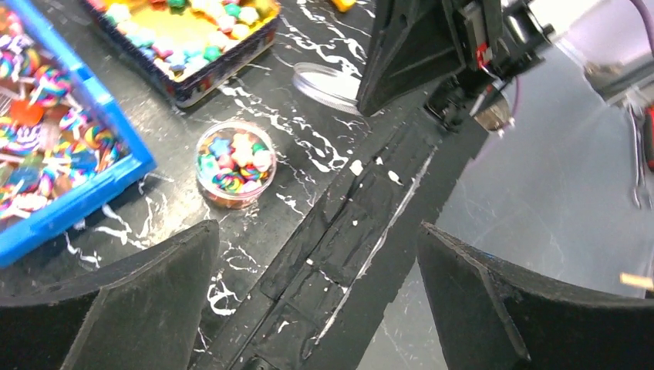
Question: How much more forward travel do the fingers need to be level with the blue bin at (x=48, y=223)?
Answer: 7.5cm

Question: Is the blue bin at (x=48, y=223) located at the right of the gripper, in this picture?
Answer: no

